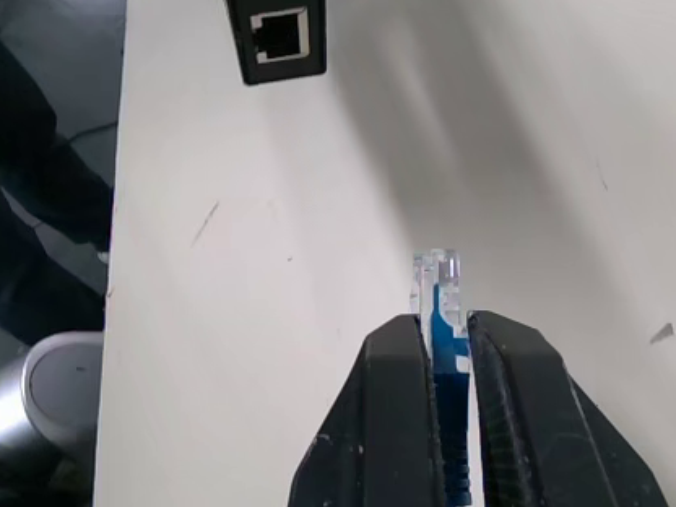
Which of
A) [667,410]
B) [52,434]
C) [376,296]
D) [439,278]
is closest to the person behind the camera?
[439,278]

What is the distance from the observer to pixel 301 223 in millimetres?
224

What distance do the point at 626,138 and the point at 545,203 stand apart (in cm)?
3.4

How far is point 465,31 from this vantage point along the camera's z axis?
0.25 m

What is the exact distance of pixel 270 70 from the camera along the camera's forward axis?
0.16 metres

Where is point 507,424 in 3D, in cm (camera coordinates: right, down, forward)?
(1.9, 1.9, 6.9)

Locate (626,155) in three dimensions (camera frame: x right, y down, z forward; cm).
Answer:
(9.0, -3.1, 19.5)

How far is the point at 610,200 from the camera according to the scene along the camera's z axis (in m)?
0.19

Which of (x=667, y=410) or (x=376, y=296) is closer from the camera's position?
(x=667, y=410)

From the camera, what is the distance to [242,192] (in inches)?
9.47

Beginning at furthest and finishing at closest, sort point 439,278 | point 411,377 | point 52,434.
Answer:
1. point 52,434
2. point 439,278
3. point 411,377

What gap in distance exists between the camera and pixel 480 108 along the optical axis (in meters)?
0.23

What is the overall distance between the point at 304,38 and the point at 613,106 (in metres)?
0.11

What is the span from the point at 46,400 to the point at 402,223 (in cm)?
26.9

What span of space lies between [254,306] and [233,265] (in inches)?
0.78

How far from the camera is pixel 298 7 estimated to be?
5.70 inches

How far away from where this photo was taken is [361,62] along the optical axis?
259 mm

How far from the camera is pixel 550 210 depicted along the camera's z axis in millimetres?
196

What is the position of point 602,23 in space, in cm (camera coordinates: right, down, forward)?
(9.5, -8.3, 22.6)

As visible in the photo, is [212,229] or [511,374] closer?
[511,374]

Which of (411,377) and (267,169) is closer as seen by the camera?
(411,377)

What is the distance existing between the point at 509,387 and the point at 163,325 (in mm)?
169

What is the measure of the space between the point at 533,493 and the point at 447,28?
0.740 feet
